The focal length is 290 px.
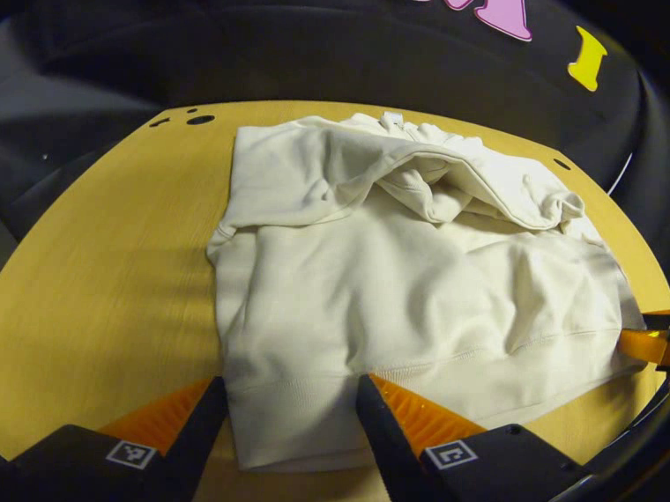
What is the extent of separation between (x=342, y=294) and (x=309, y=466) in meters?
0.122

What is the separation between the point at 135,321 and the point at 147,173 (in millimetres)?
236

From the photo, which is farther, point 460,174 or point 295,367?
point 460,174

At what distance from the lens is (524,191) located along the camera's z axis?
283 millimetres

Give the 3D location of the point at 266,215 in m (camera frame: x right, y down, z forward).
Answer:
(-0.054, -0.033, 0.221)

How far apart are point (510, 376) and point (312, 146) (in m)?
0.311

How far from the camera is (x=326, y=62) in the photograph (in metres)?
0.420

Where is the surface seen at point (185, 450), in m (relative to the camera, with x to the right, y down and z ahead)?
(-0.049, 0.080, 0.065)

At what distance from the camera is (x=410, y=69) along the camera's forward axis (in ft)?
1.437

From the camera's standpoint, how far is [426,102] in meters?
0.515

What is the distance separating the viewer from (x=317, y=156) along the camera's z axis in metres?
0.289

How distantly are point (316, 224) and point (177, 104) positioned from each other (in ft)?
1.662

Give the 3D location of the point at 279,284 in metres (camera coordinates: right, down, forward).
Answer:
(-0.037, 0.025, 0.182)

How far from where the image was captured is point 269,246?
0.667 ft

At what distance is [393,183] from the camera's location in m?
0.233

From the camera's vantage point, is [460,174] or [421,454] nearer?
[421,454]

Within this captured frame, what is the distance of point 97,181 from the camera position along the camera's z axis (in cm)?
27.5

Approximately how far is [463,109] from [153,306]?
68.6 centimetres

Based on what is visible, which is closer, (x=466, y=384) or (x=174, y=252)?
(x=466, y=384)

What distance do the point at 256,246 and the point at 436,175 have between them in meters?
0.164

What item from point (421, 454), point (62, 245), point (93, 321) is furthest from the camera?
point (62, 245)

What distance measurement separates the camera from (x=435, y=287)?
18.3cm

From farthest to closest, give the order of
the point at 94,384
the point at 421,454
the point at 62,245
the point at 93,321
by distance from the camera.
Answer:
the point at 62,245 > the point at 93,321 > the point at 94,384 > the point at 421,454
